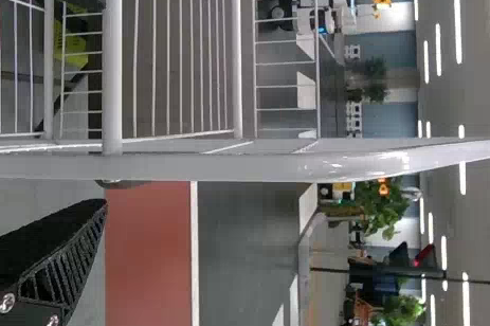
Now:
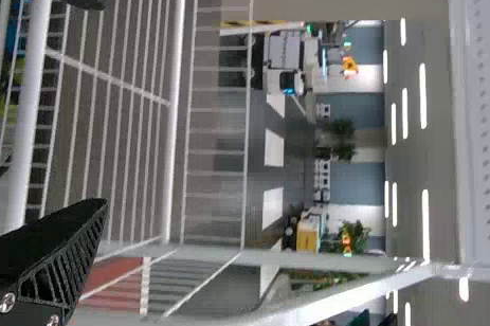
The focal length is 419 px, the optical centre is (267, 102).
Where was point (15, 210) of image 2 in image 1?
[116, 59]
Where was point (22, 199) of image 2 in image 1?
[121, 49]
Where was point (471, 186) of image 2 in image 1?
out of view
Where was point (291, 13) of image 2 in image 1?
out of view
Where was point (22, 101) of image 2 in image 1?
out of view
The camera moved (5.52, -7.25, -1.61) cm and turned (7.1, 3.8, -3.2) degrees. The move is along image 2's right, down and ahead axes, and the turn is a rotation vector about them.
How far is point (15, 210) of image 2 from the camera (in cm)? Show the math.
In image 1: (116, 59)
Lens distortion: small
With the camera's turn undone = (116, 59) rotated by (-7.1, -3.8, 3.2) degrees = (86, 101)
Parallax in y = 101 − 210 = -109 px
Pixels from centre = 101 − 102 = -1 px
Depth = (focal length × move down − pixels from centre × move ahead) ÷ parallax = (419 × (-7.25) − (-1) × (-1.61)) ÷ (-109) = (-3037.75 − 1.61) ÷ (-109) = -3039.36 ÷ (-109) = 27.9 cm
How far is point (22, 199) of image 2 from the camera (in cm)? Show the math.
In image 1: (121, 49)
Lens distortion: small
With the camera's turn undone = (121, 49) rotated by (-7.1, -3.8, 3.2) degrees = (92, 92)
Parallax in y = 92 − 199 = -107 px
Pixels from centre = 92 − 102 = -10 px
Depth = (focal length × move down − pixels from centre × move ahead) ÷ parallax = (419 × (-7.25) − (-10) × (-1.61)) ÷ (-107) = (-3037.75 − 16.1) ÷ (-107) = -3053.85 ÷ (-107) = 28.5 cm
